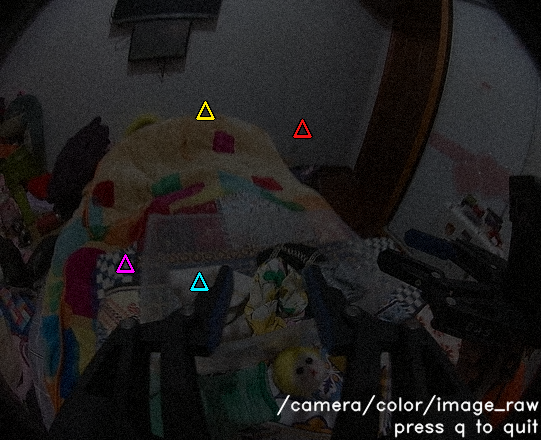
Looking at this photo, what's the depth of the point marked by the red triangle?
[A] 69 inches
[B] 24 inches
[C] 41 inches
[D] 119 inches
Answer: [A]
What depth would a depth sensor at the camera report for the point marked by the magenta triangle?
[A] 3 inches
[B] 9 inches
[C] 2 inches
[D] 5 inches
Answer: [B]
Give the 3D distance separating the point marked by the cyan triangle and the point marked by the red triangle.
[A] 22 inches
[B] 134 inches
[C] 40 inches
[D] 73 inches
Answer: [D]
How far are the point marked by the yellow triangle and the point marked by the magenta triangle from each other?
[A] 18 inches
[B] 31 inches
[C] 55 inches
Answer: [C]
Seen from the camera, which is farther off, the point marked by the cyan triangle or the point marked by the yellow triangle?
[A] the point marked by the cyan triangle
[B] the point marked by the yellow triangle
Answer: [B]
